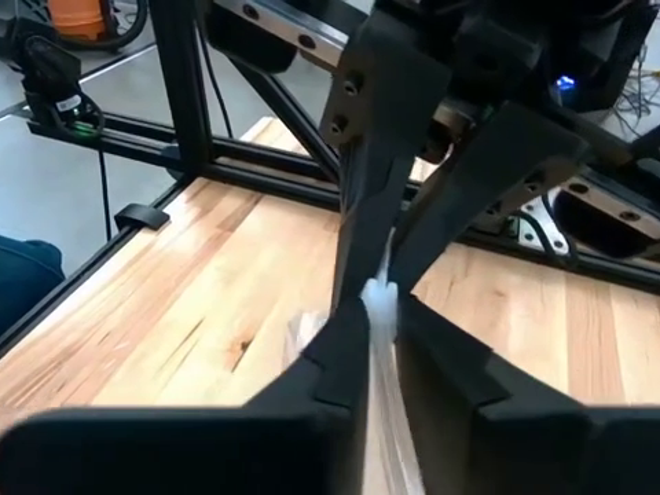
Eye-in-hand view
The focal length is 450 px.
the camera and the surface at (576, 312) less than 20 centimeters apart? (yes/no)
No
the camera and the surface at (90, 50) less than 190 centimeters apart? (yes/no)
No
the camera and the surface at (36, 125) less than 25 centimeters apart? (yes/no)
No
